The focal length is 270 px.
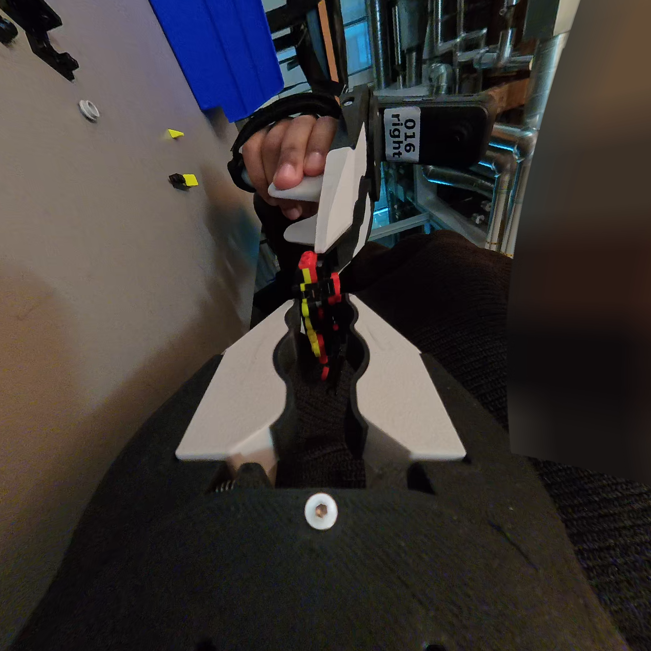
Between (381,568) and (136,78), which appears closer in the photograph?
(381,568)

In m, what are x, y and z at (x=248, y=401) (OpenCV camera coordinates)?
(-0.022, 0.021, 0.076)

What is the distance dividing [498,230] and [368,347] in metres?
3.201

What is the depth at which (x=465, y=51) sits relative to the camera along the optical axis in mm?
3056

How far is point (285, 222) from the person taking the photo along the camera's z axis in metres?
0.320

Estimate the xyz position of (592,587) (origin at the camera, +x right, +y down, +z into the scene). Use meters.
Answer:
(0.133, 0.130, 0.136)

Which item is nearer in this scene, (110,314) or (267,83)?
(110,314)

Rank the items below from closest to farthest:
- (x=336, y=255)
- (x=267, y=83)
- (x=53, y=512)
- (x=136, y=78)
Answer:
1. (x=53, y=512)
2. (x=336, y=255)
3. (x=136, y=78)
4. (x=267, y=83)

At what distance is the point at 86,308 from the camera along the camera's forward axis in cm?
10.5

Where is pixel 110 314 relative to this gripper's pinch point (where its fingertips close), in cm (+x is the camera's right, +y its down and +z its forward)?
(-9.0, 1.0, -3.8)

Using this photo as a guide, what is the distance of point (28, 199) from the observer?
0.095m

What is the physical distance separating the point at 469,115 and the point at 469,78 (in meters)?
4.228

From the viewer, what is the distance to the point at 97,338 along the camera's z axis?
0.345 feet

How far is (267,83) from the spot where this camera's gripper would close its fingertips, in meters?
0.304

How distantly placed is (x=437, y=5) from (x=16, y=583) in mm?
4968

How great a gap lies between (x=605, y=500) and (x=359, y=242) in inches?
8.05

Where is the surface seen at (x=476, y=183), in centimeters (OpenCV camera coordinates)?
(168.9, -158.7, 304.7)

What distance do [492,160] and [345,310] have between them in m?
3.166

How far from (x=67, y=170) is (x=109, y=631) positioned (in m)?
0.153

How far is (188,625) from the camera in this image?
0.038 meters

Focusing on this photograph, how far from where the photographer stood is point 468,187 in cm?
320.0

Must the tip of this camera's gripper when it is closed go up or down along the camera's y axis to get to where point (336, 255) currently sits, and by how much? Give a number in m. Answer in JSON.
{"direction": "up", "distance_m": 0.026}

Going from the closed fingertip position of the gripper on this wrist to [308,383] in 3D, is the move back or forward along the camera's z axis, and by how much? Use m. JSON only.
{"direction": "forward", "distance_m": 0.085}

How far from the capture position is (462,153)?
210 millimetres

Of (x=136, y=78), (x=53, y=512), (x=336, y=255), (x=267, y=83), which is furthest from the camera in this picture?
(x=267, y=83)

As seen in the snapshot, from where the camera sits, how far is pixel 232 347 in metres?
0.096

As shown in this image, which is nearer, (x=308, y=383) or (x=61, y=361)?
(x=61, y=361)
